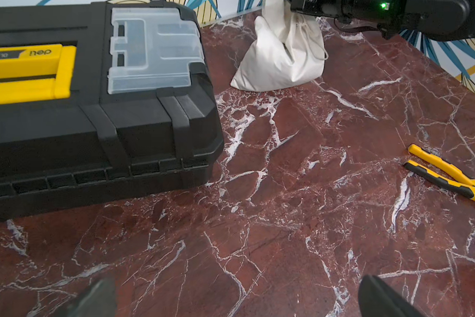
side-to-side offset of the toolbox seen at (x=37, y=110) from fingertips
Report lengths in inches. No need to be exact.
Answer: 7 inches to the left to line up with the toolbox seen at (x=37, y=110).
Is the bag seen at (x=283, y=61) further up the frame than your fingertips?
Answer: Yes.
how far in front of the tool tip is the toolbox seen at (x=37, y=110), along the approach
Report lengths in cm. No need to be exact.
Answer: 16 centimetres more.
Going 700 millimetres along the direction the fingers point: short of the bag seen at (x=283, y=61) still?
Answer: no
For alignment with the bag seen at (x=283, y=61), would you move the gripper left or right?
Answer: Pretty sure it's right.
